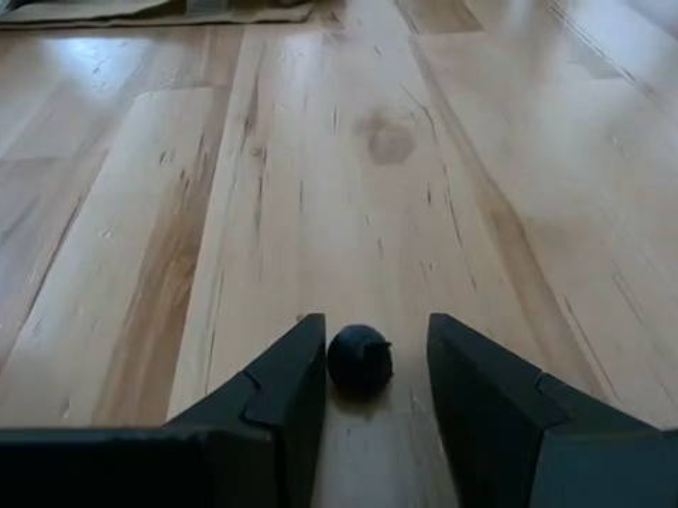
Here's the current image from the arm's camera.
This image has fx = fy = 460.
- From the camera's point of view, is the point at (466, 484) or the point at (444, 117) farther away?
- the point at (444, 117)
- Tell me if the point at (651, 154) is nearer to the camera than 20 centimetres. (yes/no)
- yes
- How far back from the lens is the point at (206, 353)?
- about 11.0 centimetres
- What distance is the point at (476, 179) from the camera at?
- about 15.3 centimetres
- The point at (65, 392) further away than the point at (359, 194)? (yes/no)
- no
